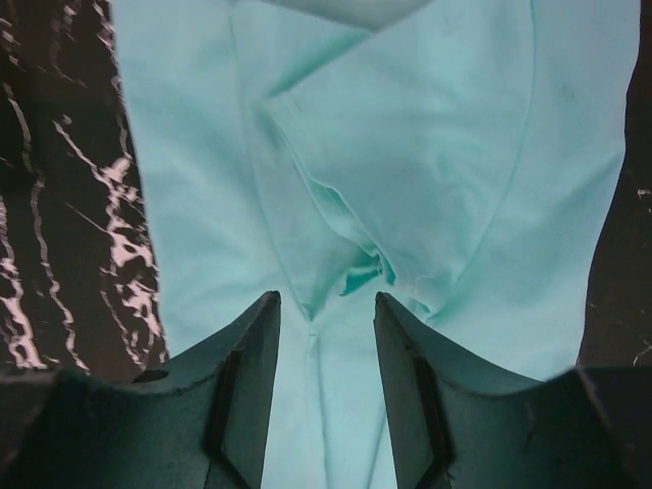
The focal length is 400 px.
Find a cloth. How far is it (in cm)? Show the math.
Location: (424, 153)
Edge pixels: (155, 244), (595, 244)
Apparent size = 595 - 155 = 440 px
True size ≈ 24.5 cm
Distance from the camera = focal length · true size / apparent size = 400 · 24.5 / 440 = 22.3 cm
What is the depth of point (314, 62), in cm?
20.3
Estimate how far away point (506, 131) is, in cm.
20.3
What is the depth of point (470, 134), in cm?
20.6
